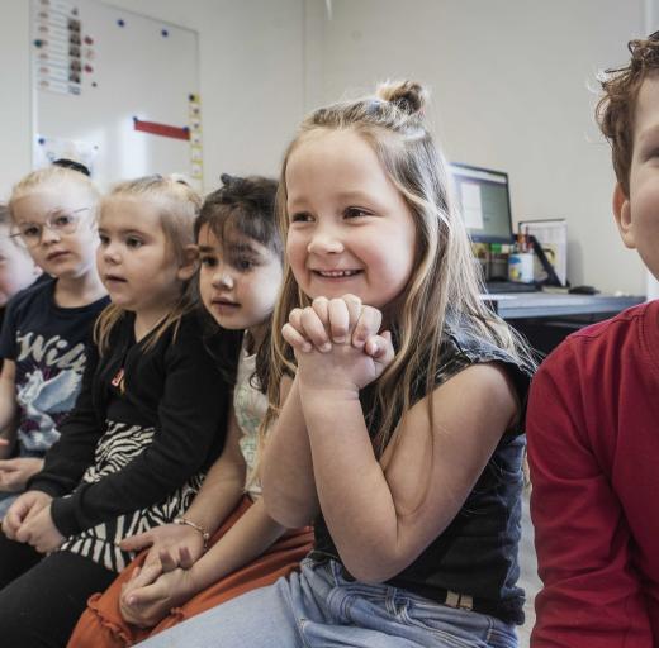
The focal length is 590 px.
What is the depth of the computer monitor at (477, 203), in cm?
260.2
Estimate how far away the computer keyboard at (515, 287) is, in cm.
235.4
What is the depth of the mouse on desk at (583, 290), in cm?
238.5
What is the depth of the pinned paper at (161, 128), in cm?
340.4
